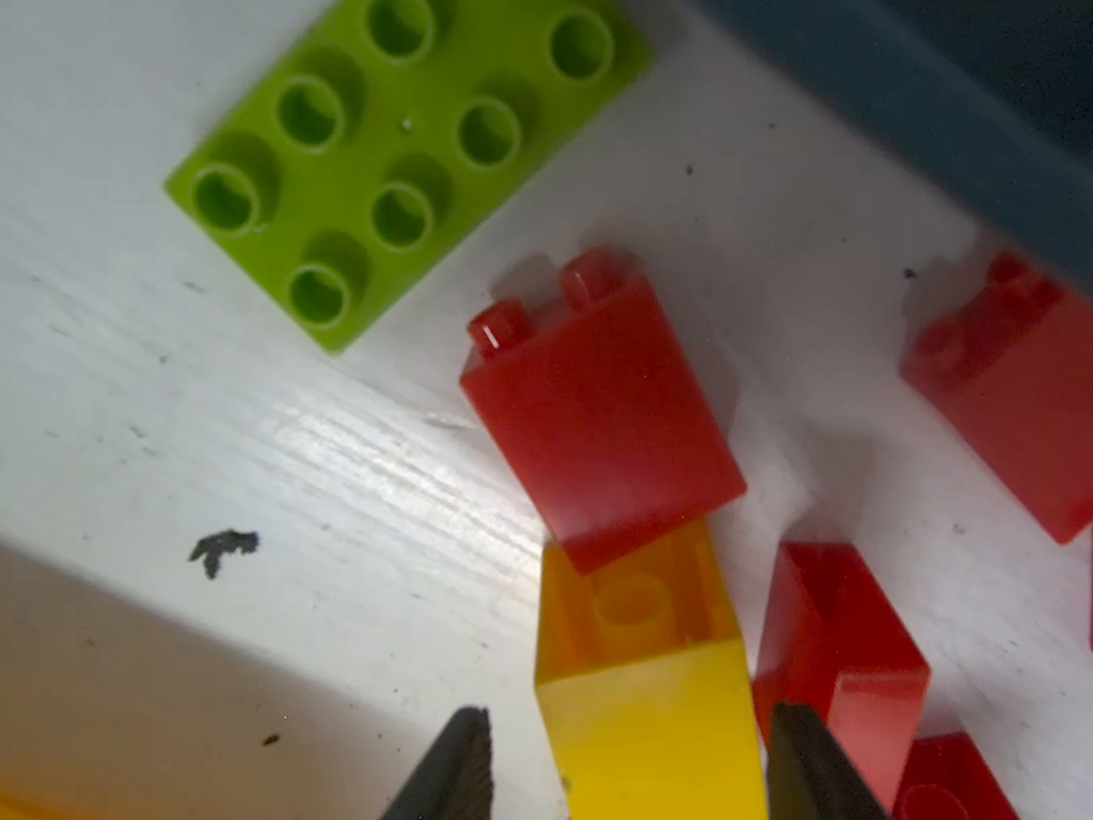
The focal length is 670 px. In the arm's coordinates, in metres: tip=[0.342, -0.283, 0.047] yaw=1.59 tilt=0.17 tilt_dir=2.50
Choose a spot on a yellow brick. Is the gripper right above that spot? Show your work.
Yellow brick: at (644, 695)
Spot straight below the gripper: (634, 714)
Offset right in the image ≈ 0.001 m
Offset up in the image ≈ 0.003 m
Image right, in the arm's axes = (cos(yaw), sin(yaw)) = (cos(1.59), sin(1.59)) = (-0.019, 1.000)
Image up, in the arm's axes = (-sin(yaw), cos(yaw)) = (-1.000, -0.019)
Move = offset right · image right + offset up · image up = 0.001 · (-0.019, 1.000) + 0.003 · (-1.000, -0.019) = (-0.003, 0.001) m
Target = tip + move = (0.342, -0.283) + (-0.003, 0.001) = (0.339, -0.282) m
Distance to move = √((-0.003)² + 0.001²) = 0.003 m
Lined up (within 0.02 m)? 0.003 < 0.02, so yes
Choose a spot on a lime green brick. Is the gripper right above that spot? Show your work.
Lime green brick: at (479, 42)
Spot straight below the gripper: (634, 714)
Offset right in the image ≈ -0.018 m
Offset up in the image ≈ 0.087 m
Image right, in the arm's axes = (cos(yaw), sin(yaw)) = (cos(1.59), sin(1.59)) = (-0.019, 1.000)
Image up, in the arm's axes = (-sin(yaw), cos(yaw)) = (-1.000, -0.019)
Move = offset right · image right + offset up · image up = -0.018 · (-0.019, 1.000) + 0.087 · (-1.000, -0.019) = (-0.087, -0.020) m
Target = tip + move = (0.342, -0.283) + (-0.087, -0.020) = (0.255, -0.303) m
Distance to move = √((-0.087)² + (-0.020)²) = 0.089 m
Lined up (within 0.02 m)? 0.089 ≥ 0.02, so no
